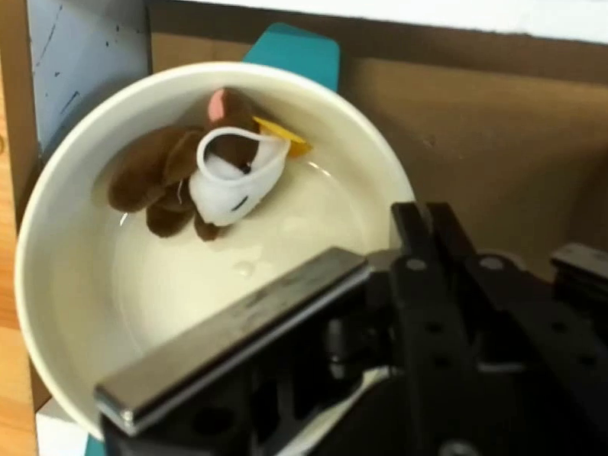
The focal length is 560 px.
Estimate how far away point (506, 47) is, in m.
0.217
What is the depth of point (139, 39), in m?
0.236
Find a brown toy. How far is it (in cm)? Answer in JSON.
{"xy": [239, 185], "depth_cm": 19.4}
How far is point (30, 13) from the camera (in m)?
0.173
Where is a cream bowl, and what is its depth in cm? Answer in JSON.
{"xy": [185, 296], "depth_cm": 22.4}
